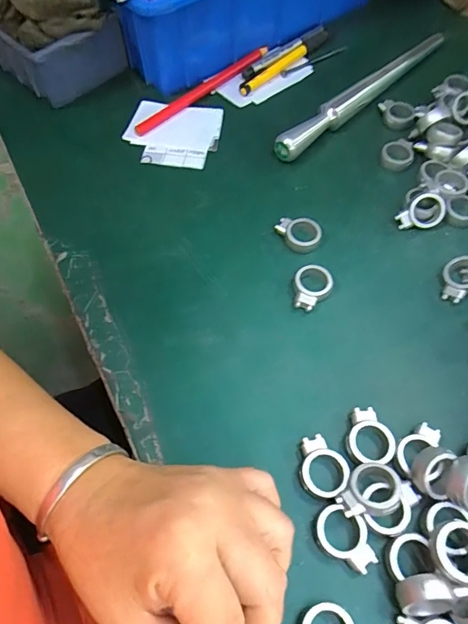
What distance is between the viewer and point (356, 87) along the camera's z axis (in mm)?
387

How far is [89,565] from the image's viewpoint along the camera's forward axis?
18.6 centimetres

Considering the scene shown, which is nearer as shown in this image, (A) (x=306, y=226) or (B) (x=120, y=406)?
(B) (x=120, y=406)

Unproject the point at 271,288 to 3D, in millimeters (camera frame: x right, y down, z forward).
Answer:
(26, -17, 311)

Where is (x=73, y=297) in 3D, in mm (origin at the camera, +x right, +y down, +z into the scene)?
(-113, -10, 307)

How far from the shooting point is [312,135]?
0.369 m

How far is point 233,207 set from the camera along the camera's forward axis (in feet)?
1.121

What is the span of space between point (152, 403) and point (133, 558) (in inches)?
4.17

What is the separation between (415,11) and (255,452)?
18.69 inches

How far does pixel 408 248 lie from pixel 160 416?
0.713ft

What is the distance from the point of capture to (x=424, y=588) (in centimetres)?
20.4

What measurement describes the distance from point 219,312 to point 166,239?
75 mm

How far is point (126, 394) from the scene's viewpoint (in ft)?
0.896

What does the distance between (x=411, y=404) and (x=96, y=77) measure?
386mm

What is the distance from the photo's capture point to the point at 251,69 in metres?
0.418

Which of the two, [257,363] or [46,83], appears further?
[46,83]

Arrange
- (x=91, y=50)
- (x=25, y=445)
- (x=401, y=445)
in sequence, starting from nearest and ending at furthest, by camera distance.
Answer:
(x=25, y=445) < (x=401, y=445) < (x=91, y=50)

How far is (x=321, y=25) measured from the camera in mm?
447

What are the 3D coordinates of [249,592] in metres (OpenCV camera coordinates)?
(0.006, 0.116, 0.182)

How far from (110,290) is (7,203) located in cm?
129.9

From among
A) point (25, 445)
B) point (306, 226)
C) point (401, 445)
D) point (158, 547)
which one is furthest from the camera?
point (306, 226)

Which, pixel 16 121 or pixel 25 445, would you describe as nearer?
pixel 25 445

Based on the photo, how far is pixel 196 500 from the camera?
0.621 feet
